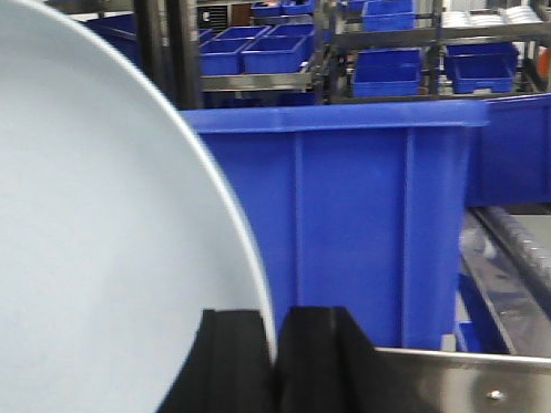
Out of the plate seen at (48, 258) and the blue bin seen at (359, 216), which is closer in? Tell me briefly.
The plate is closer.

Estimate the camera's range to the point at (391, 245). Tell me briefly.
It's about 0.342 metres away.

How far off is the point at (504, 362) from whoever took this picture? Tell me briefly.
Looks like 0.362 metres.

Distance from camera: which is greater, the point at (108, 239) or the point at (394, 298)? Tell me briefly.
The point at (394, 298) lies farther out.

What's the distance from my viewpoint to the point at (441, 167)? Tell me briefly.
Depth: 0.321 metres.

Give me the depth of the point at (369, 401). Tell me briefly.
0.082 metres, roughly.

